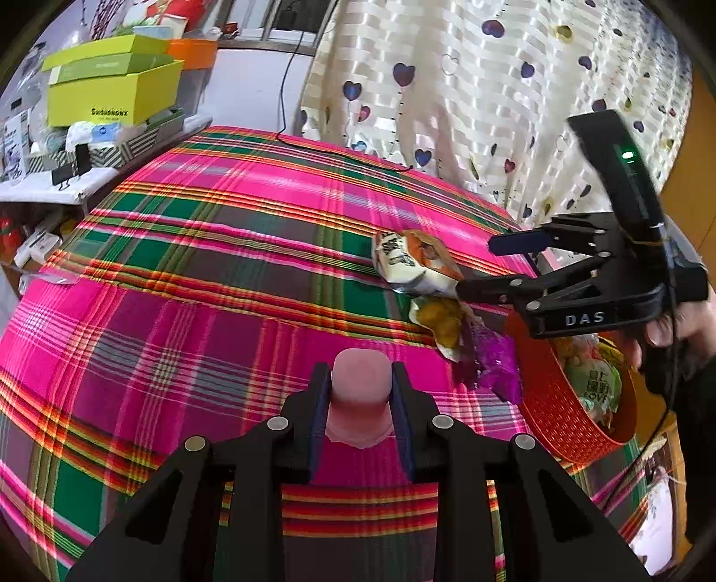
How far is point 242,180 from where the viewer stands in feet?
1.00

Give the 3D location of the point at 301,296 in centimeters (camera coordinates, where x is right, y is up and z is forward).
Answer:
(-4.1, 0.3, 20.8)

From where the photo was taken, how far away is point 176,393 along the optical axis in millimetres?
127

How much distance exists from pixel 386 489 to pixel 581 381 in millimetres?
208

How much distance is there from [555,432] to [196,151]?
57.5 cm

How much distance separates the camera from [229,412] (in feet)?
0.44

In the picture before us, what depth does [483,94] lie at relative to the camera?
1.583 feet

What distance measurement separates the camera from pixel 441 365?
0.20 m

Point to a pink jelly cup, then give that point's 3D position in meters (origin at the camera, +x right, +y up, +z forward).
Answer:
[360,394], at (0.002, -0.037, 0.103)

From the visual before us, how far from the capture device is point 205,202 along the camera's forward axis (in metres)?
0.25

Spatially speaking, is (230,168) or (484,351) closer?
(484,351)

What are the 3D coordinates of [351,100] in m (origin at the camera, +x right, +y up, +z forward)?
(-0.010, 0.426, 0.472)

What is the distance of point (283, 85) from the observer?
0.52 m

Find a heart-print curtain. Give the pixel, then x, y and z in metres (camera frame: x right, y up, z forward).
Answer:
(470, 98), at (0.278, 0.490, 0.492)

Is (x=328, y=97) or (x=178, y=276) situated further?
(x=328, y=97)

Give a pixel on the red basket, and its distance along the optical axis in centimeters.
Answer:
(564, 416), 15.7 centimeters

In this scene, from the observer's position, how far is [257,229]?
24.8cm

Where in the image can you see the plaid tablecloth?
(215, 268)

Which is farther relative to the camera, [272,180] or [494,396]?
[272,180]

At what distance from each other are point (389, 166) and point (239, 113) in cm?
43.9

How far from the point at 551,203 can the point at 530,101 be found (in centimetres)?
35.3
